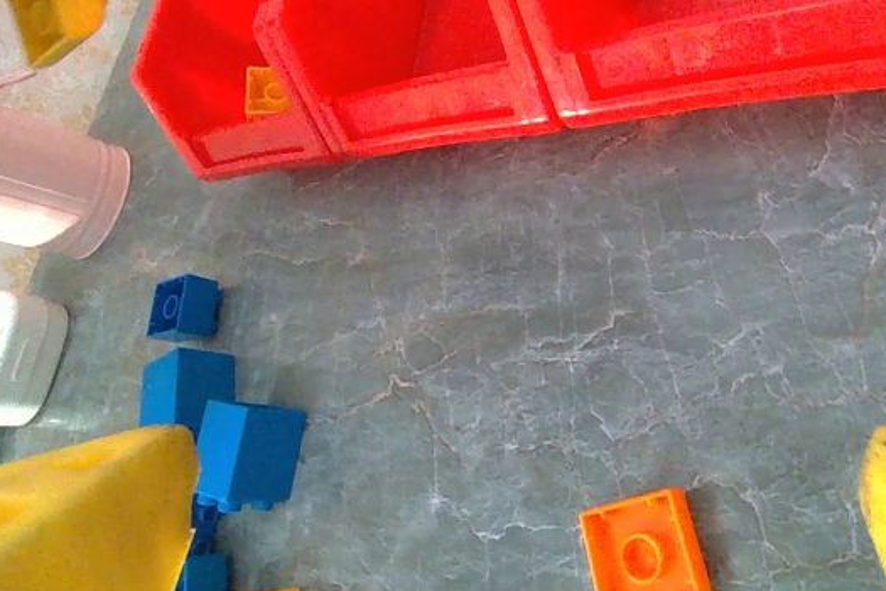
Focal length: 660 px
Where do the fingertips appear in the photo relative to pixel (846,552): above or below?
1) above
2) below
1) above

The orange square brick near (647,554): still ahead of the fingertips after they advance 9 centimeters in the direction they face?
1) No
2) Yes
1) No

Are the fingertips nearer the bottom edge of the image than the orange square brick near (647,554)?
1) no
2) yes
1) no

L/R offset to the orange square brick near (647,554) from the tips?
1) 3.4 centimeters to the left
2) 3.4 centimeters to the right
2) 3.4 centimeters to the right

